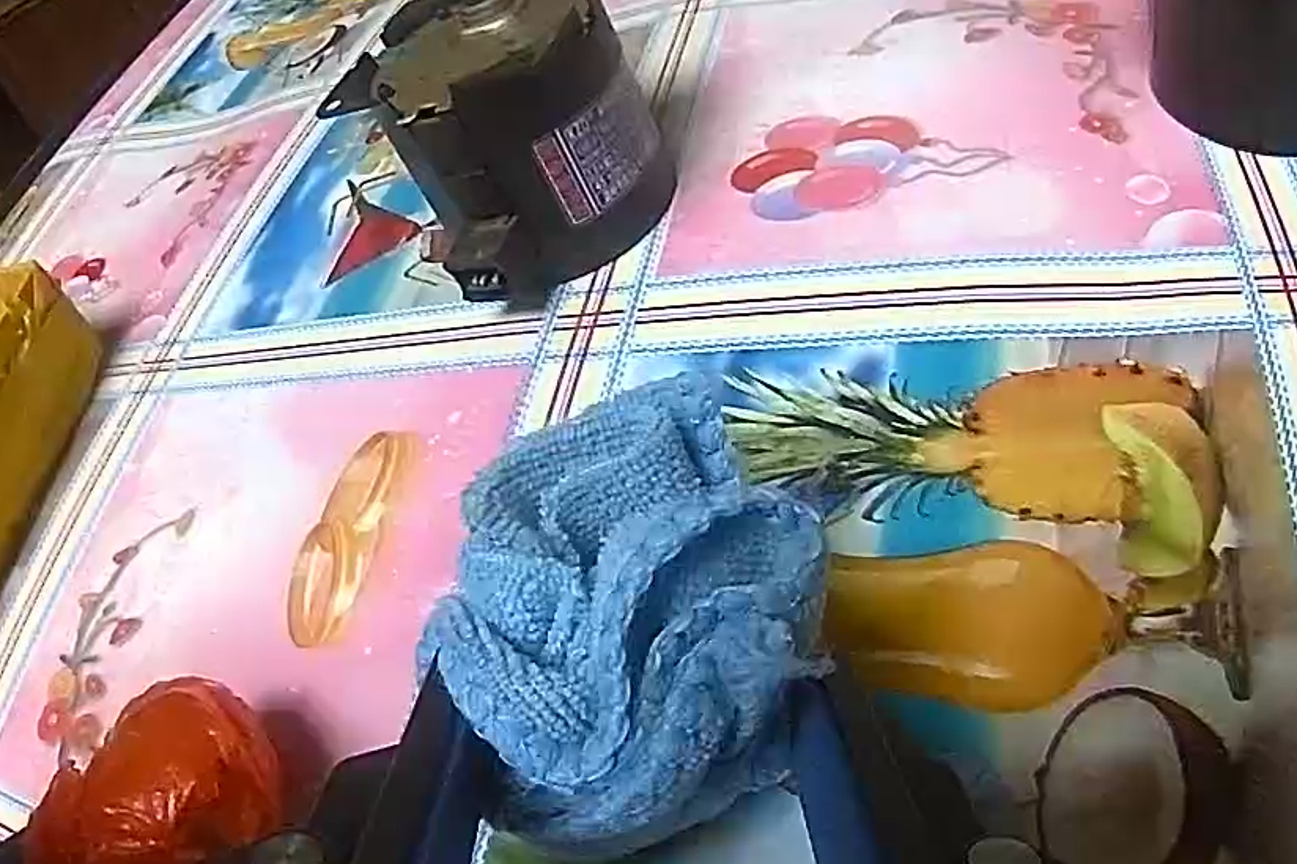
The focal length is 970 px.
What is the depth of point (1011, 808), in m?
0.125
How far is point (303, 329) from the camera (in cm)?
26.2
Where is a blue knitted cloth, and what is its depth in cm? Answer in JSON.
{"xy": [627, 624], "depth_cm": 10.3}
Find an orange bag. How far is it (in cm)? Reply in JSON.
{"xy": [180, 779], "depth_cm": 13.8}
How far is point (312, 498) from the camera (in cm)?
21.7
